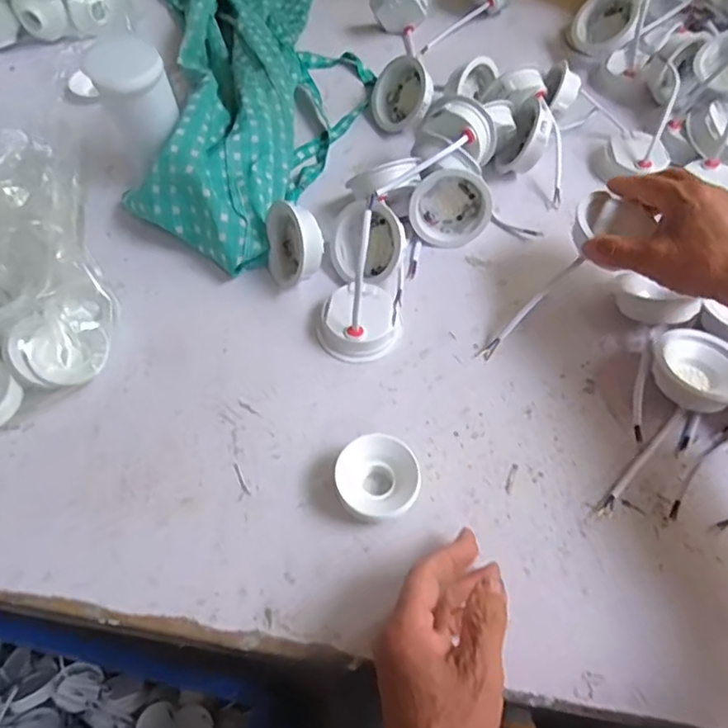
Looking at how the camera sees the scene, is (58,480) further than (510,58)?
No

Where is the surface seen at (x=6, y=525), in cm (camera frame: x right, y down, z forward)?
(-25.2, 11.4, 41.5)

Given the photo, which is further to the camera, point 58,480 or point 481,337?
point 481,337

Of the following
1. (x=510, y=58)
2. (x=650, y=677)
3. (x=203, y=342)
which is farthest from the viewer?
(x=510, y=58)

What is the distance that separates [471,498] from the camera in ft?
1.398

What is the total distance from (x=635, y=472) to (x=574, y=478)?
0.046m

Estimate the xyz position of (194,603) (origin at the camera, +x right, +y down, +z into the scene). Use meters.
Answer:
(-0.112, 0.158, 0.388)

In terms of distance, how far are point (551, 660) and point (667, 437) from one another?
0.186 metres

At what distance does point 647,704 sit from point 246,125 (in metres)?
0.557

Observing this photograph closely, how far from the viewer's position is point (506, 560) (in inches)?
15.93

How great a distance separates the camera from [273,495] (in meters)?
0.426

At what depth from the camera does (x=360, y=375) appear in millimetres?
479

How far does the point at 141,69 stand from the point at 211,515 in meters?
0.375

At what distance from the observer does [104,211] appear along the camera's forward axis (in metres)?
0.574

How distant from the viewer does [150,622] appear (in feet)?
1.262

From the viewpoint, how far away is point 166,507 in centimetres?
42.5

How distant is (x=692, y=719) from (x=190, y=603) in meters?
0.318

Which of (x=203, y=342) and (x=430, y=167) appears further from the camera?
(x=430, y=167)

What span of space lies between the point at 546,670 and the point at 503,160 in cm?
46.1

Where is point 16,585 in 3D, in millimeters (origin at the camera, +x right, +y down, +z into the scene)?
(-233, 149, 396)

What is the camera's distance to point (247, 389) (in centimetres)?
47.4

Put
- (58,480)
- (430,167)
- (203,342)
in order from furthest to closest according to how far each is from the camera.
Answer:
(430,167), (203,342), (58,480)

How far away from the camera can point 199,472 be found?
438 mm
